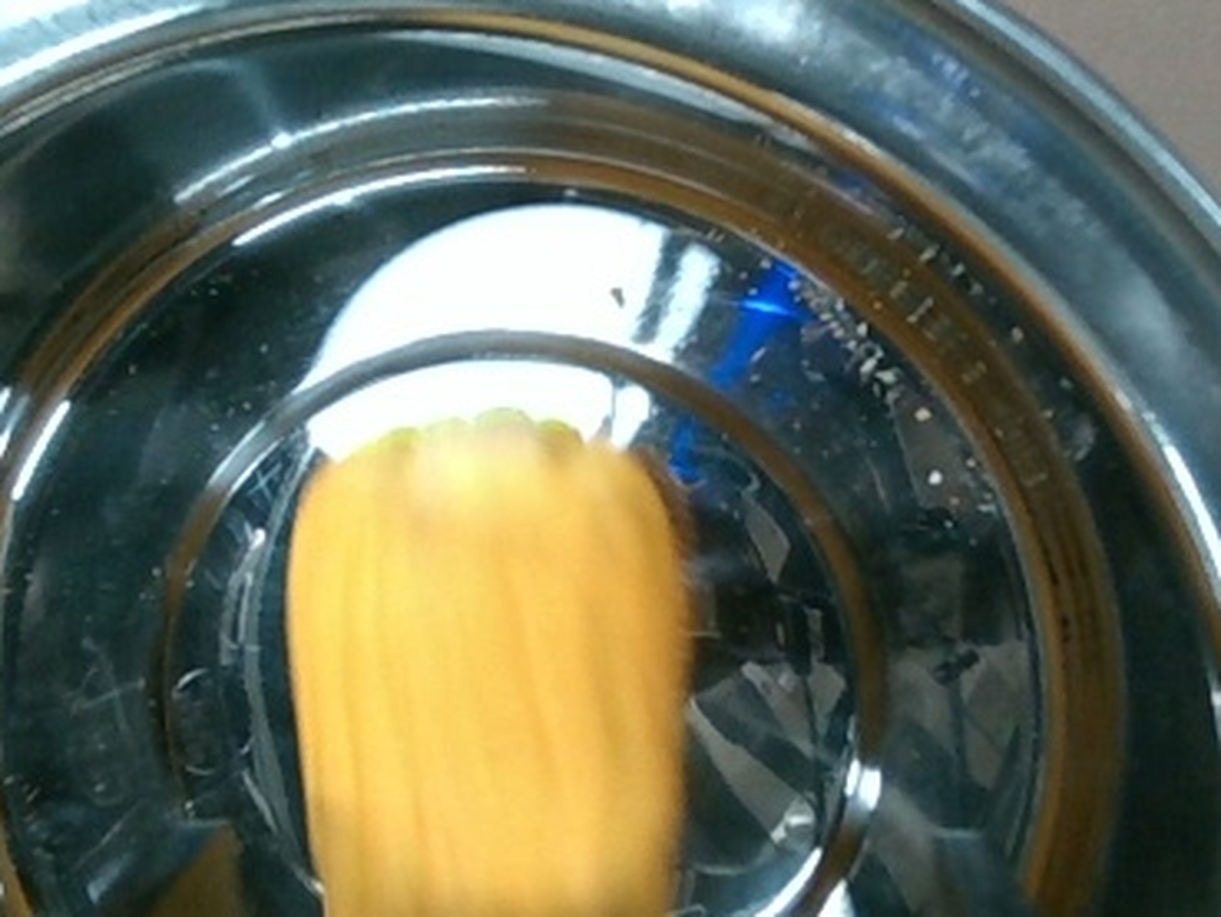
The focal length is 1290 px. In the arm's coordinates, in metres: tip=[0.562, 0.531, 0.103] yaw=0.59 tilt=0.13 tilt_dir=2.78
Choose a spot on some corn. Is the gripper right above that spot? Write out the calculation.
Corn: pixel (491, 769)
Going straight down, the gripper lands at: (596, 861)
Offset right in the picture ~ -0.013 m
Offset up in the picture ~ 0.013 m
Picture right, in the arm's axes = (cos(yaw), sin(yaw)) = (cos(0.59), sin(0.59)) = (0.831, 0.556)
Picture up, in the arm's axes = (-sin(yaw), cos(yaw)) = (-0.556, 0.831)
Move = offset right * picture right + offset up * picture up = -0.013 * (0.831, 0.556) + 0.013 * (-0.556, 0.831) = (-0.018, 0.004) m
Target = tip + move = (0.562, 0.531) + (-0.018, 0.004) = (0.544, 0.535) m
Length of the move = sqrt((-0.018)**2 + 0.004**2) = 0.018 m
Lined up (within 0.02 m)? 0.018 < 0.02, so yes
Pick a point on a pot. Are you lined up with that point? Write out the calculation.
Pot: pixel (1199, 435)
Going straight down, the gripper lands at: (596, 861)
Offset right in the picture ~ 0.070 m
Offset up in the picture ~ 0.056 m
Picture right, in the arm's axes = (cos(yaw), sin(yaw)) = (cos(0.59), sin(0.59)) = (0.831, 0.556)
Picture up, in the arm's axes = (-sin(yaw), cos(yaw)) = (-0.556, 0.831)
Move = offset right * picture right + offset up * picture up = 0.070 * (0.831, 0.556) + 0.056 * (-0.556, 0.831) = (0.027, 0.085) m
Target = tip + move = (0.562, 0.531) + (0.027, 0.085) = (0.589, 0.616) m
Length of the move = sqrt(0.027**2 + 0.085**2) = 0.089 m
Lined up (within 0.02 m)? 0.089 >= 0.02, so no
